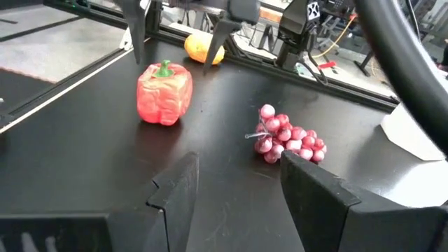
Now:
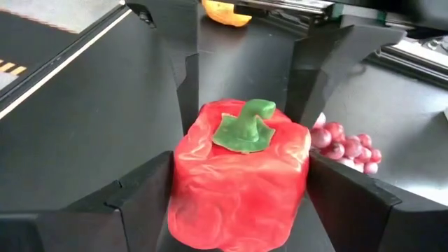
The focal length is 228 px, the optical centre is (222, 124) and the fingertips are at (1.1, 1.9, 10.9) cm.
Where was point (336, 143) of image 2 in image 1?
[284, 127]
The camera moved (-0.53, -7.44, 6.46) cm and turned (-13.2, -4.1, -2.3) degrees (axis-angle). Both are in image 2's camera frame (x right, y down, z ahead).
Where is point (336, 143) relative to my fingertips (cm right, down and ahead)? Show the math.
In image 1: (284, 127)
Lens distortion: small
Corrected for the turn = (284, 127) rotated by (13.2, 4.1, 2.3) degrees = (305, 76)
Shift in y = 76 - 143 = -67 px
Pixels from centre = 76 - 124 = -48 px
Depth = (focal length × move down - pixels from centre × move ahead) / shift = (228 × (-7.44) - (-48) × 6.46) / (-67) = (-1696.32 - (-310.08)) / (-67) = -1386.24 / (-67) = 20.7 cm
Right of the camera = (x - centre x) × depth / focal length = (336 - 222) × 20.7 / 228 = 10.3 cm
Down from the camera = (y - centre y) × depth / focal length = (143 - 124) × 20.7 / 228 = 1.7 cm
Offset = (right, down, depth) - fingertips = (10.3, 1.7, 20.7) - (1.1, 1.9, 10.9) = (9.2, -0.2, 9.8) cm
Would closing now pinch that exact spot? no
